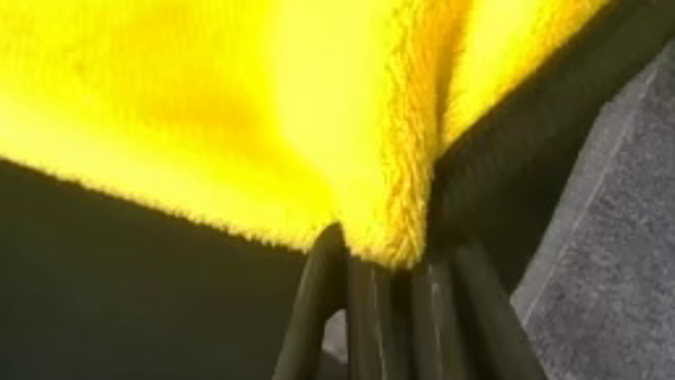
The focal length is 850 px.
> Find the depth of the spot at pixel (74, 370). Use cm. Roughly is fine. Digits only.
23
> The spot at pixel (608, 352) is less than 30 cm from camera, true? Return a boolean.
True
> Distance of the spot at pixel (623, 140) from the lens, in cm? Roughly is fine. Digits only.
18
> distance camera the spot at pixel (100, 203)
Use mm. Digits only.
231
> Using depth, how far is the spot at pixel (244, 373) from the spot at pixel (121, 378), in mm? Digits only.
37
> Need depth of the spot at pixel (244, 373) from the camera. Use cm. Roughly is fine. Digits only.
21
